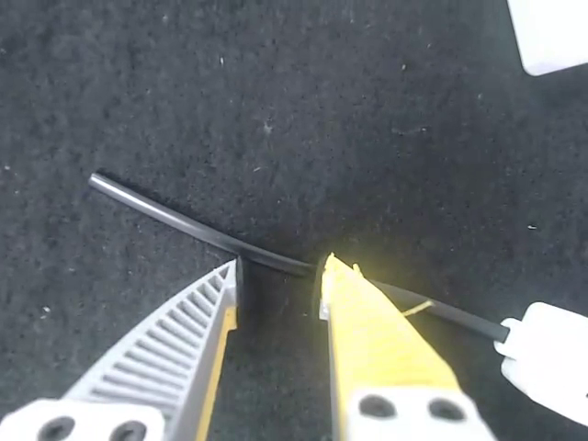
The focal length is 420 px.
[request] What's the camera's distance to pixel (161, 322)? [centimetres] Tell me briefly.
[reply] 9.8 cm from the camera.
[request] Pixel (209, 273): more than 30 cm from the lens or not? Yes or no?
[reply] no
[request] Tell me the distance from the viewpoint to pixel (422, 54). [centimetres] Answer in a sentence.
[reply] I'd say 12.5 cm.
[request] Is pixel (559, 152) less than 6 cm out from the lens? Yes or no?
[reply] no
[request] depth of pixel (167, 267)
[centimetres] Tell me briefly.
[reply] 12.3 cm or so.
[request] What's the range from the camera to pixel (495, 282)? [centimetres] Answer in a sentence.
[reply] The camera is 13.4 cm from pixel (495, 282).
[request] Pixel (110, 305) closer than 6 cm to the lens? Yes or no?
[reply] no
